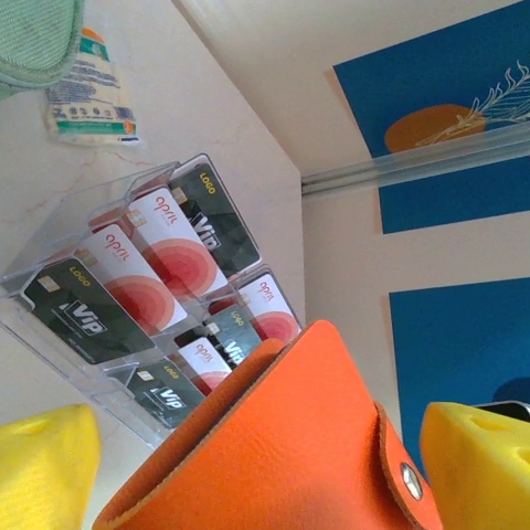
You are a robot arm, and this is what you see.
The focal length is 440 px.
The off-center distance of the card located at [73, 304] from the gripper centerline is 11 cm left.
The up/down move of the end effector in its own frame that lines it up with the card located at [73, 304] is 6 cm down.
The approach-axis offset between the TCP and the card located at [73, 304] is 16 cm.
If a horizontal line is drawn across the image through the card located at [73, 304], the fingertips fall below it.
